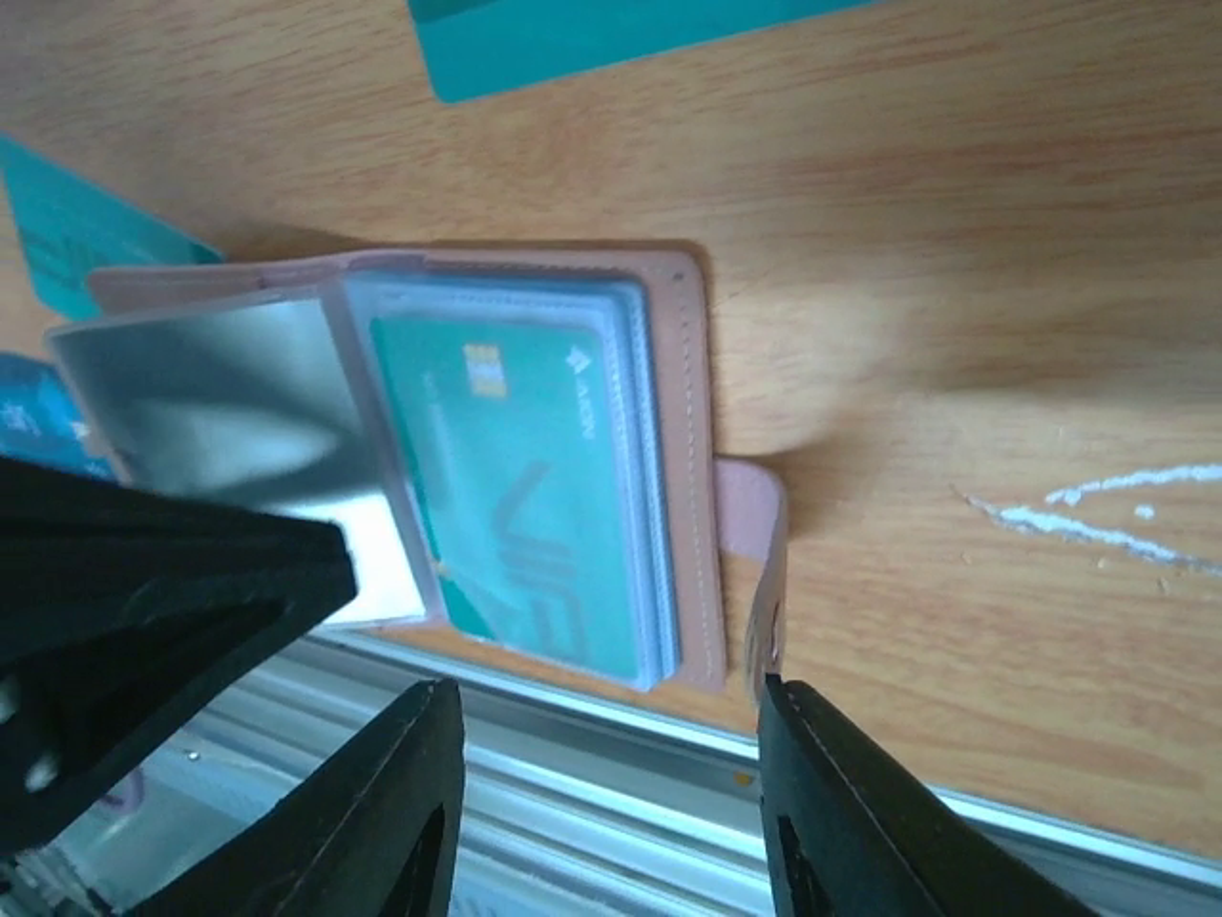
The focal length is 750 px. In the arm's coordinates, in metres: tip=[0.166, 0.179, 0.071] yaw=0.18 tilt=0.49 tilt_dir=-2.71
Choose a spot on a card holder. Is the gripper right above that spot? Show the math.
Card holder: at (722, 501)
Spot straight below the gripper: (768, 468)
Error right in the picture ≈ -0.008 m
Error up in the picture ≈ -0.011 m
Picture right, in the arm's axes = (cos(yaw), sin(yaw)) = (cos(0.18), sin(0.18)) = (0.984, 0.179)
Picture up, in the arm's axes = (-sin(yaw), cos(yaw)) = (-0.179, 0.984)
Move = error right × picture right + error up × picture up = -0.008 × (0.984, 0.179) + (-0.011) × (-0.179, 0.984) = (-0.006, -0.012) m
New position = tip + move = (0.166, 0.179) + (-0.006, -0.012) = (0.160, 0.167) m
Length of the move = √((-0.006)² + (-0.012)²) = 0.013 m
Lined up (within 0.02 m)? 0.013 < 0.02, so yes
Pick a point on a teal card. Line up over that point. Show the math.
Teal card: at (73, 228)
Spot straight below the gripper: (768, 468)
Error right in the picture ≈ -0.197 m
Error up in the picture ≈ 0.023 m
Picture right, in the arm's axes = (cos(yaw), sin(yaw)) = (cos(0.18), sin(0.18)) = (0.984, 0.179)
Picture up, in the arm's axes = (-sin(yaw), cos(yaw)) = (-0.179, 0.984)
Move = error right × picture right + error up × picture up = -0.197 × (0.984, 0.179) + 0.023 × (-0.179, 0.984) = (-0.198, -0.013) m
New position = tip + move = (0.166, 0.179) + (-0.198, -0.013) = (-0.032, 0.166) m
Length of the move = √((-0.198)² + (-0.013)²) = 0.198 m
Already lined up (within 0.02 m)? 0.198 ≥ 0.02, so no
